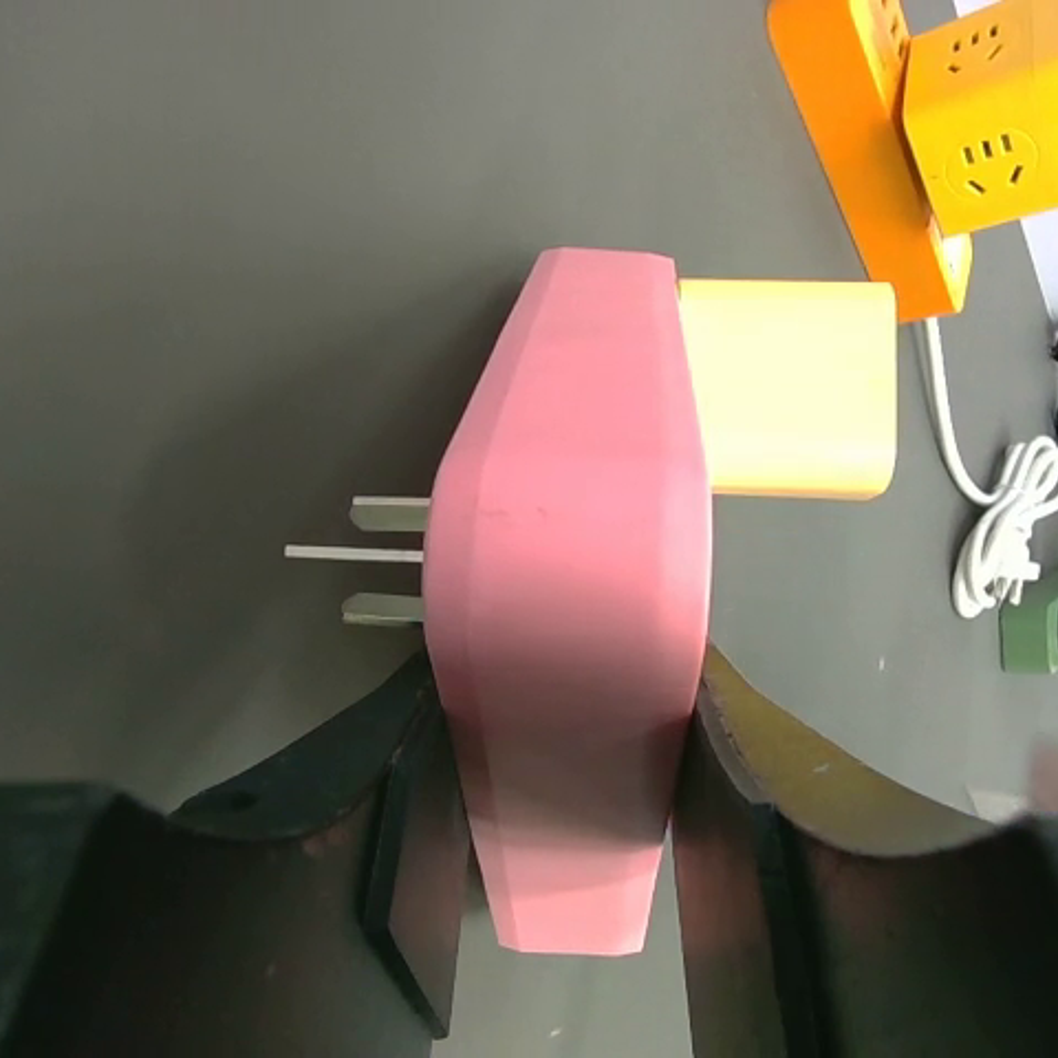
If a robot that mixes up left and right were told to grab the one on the left in this view, which of the yellow plug at 1003,78 or the pink socket block at 567,545 would it grab? Answer: the yellow plug
Which of the pink socket block at 567,545 or the yellow plug at 1003,78 would a right-to-left scan of the image pass over first? Answer: the yellow plug
To stretch a string straight from the camera to one object, which needs the longer string, the pink socket block at 567,545 or the yellow plug at 1003,78? Answer: the yellow plug
Zoomed in at the bottom of this image and scrolling up, which of the yellow plug at 1003,78 or the pink socket block at 567,545 comes into view first? Answer: the pink socket block
A rangefinder aimed at the pink socket block at 567,545 accidentally measured the yellow plug at 1003,78 instead. Is the resulting reading for the pink socket block at 567,545 too low or too high? Answer: too high
